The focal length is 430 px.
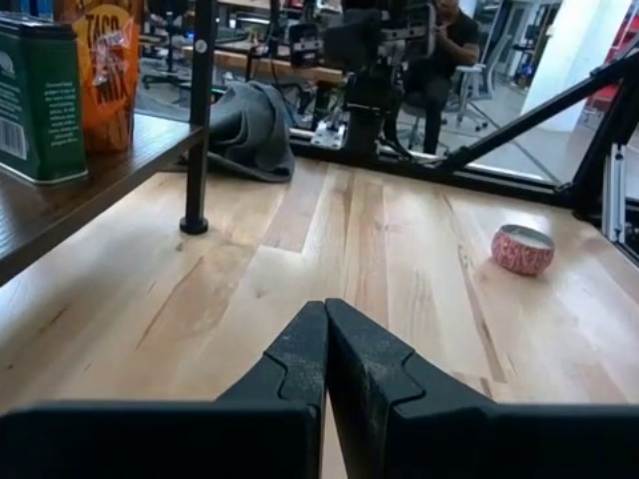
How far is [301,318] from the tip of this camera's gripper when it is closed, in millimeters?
18

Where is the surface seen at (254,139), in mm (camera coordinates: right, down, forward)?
(-91, -141, 601)

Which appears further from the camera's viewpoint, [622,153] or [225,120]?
[622,153]

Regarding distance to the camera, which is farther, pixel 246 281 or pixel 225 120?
pixel 225 120

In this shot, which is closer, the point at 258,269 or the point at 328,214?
the point at 258,269

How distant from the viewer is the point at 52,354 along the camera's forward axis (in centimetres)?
26.9

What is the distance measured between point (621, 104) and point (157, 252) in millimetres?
683

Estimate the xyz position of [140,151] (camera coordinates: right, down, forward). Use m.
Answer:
(-0.131, -0.065, 0.307)

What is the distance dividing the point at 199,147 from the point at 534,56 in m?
4.515

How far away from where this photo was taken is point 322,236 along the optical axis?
490mm

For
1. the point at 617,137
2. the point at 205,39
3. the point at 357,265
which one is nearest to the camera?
the point at 205,39

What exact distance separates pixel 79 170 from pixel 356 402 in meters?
0.236

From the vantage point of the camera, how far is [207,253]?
413 mm

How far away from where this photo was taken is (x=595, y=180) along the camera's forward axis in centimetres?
70.6

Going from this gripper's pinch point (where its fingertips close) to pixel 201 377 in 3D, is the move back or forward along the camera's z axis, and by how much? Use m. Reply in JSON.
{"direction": "forward", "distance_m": 0.168}

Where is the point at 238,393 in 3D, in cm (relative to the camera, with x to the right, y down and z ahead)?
(-1.2, 2.2, 6.1)

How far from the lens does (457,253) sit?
51.1 cm

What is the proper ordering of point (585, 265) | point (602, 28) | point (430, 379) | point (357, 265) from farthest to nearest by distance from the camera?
point (602, 28), point (585, 265), point (357, 265), point (430, 379)

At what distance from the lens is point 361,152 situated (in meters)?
0.735

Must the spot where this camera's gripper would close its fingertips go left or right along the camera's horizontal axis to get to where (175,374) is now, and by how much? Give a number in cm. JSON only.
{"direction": "left", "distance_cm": 9.7}

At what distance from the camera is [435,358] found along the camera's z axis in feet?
1.116

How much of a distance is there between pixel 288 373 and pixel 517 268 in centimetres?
47.5

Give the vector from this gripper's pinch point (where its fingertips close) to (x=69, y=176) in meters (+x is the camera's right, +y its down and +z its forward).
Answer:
(-0.148, -0.057, 0.133)

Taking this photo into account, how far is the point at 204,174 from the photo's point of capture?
423 mm

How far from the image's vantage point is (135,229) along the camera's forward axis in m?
0.426

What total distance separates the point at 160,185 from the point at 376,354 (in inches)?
20.09

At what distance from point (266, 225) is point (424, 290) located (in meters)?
0.184
